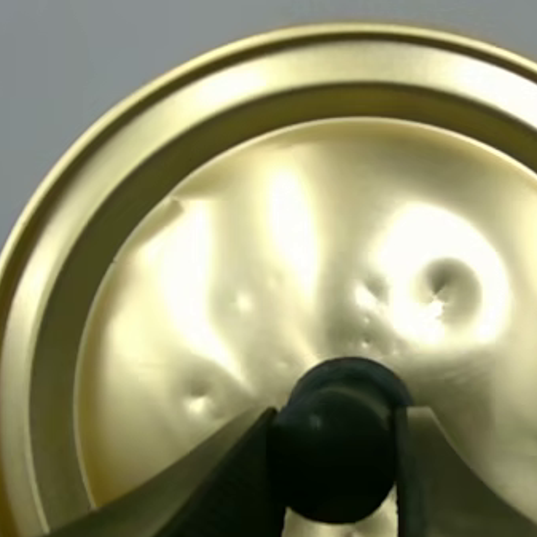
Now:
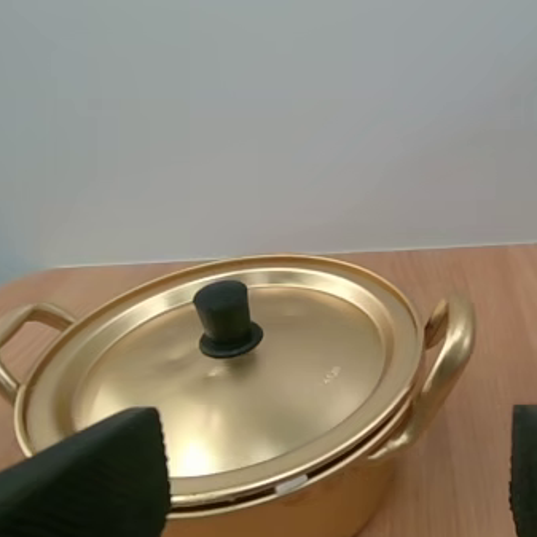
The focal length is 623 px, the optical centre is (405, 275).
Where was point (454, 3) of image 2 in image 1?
out of view
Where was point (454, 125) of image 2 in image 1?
out of view
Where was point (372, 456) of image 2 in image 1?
out of view
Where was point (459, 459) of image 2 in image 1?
out of view
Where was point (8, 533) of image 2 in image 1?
on the gripper
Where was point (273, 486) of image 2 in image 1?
out of view
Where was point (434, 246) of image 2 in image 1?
out of view
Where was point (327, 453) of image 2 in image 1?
out of view
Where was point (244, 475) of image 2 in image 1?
out of view
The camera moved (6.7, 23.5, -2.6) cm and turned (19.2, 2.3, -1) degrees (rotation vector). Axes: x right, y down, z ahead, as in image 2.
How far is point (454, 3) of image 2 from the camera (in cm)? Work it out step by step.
Match in image 1: out of view, so can't triangulate
Depth by eye ≈ 41.2 cm
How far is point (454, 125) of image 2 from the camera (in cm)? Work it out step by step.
Match in image 1: out of view, so can't triangulate
Depth by eye ≈ 45.4 cm
